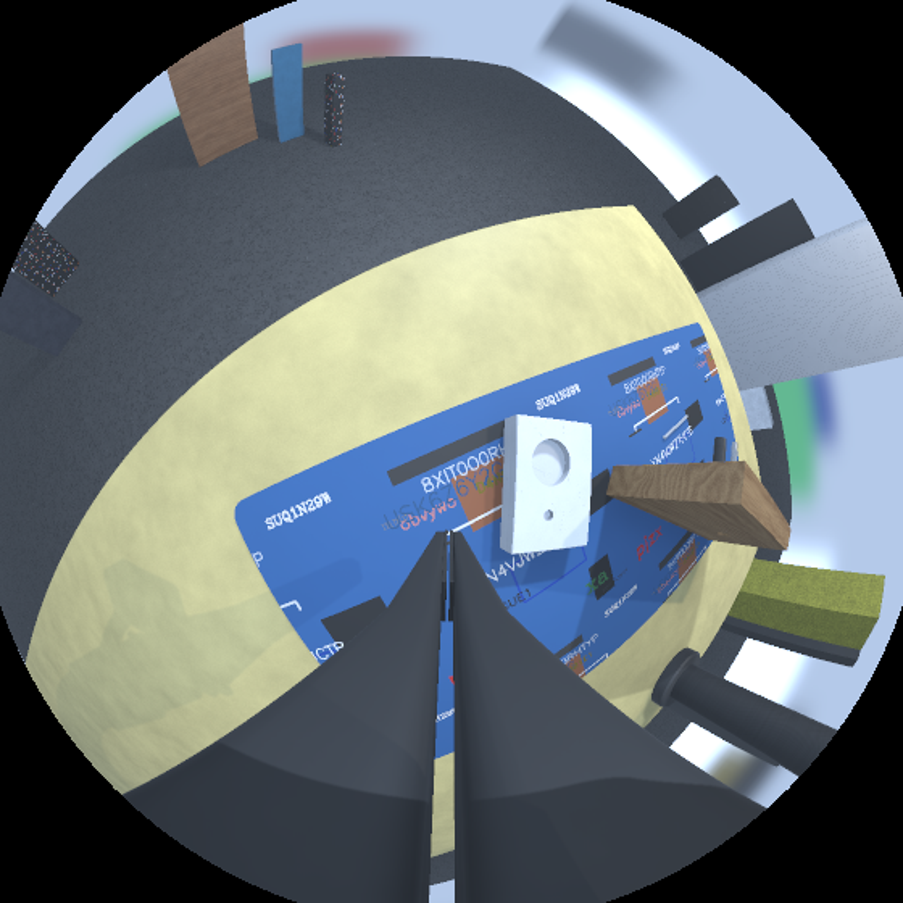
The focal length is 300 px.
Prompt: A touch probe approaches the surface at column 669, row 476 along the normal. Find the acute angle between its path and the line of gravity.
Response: about 90°

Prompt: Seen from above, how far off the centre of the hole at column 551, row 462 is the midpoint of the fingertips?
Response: about 8.3 centimetres

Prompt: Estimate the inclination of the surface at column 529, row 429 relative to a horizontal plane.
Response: about 0°

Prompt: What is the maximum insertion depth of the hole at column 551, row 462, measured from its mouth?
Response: about 0.6 centimetres

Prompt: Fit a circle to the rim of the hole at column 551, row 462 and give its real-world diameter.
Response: about 2.9 centimetres

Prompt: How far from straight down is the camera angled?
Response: about 16°

